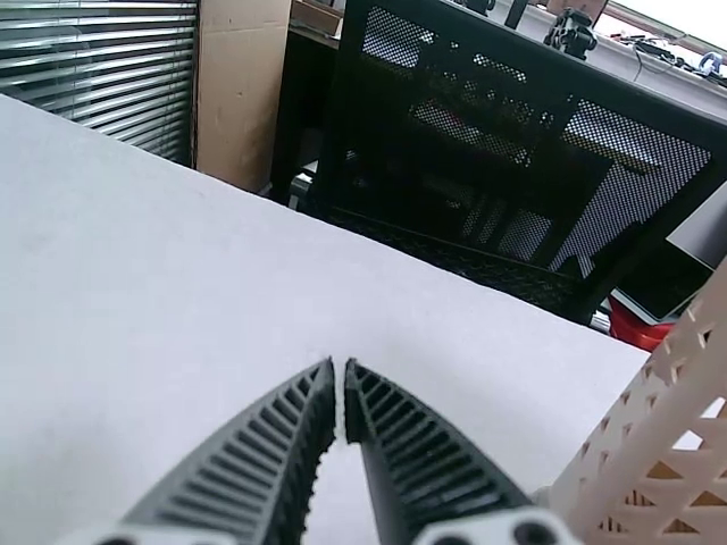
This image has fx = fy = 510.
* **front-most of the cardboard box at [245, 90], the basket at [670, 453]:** The basket.
